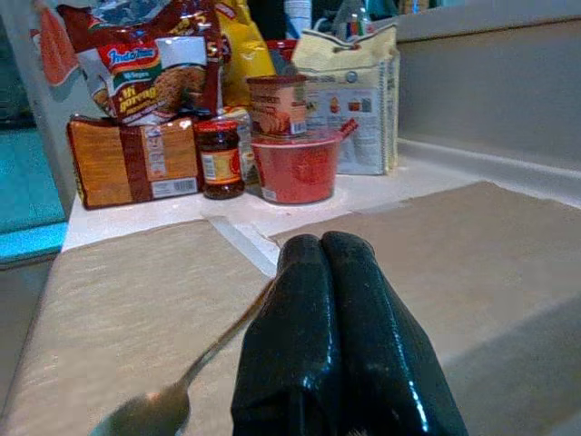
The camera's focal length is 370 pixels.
the metal spoon vs the yellow-and-red label farther = yellow-and-red label
the cup aperture needed (inches) = 4.1
the carton long side (inches) = 6.2
the carton physical width (inches) = 4.1
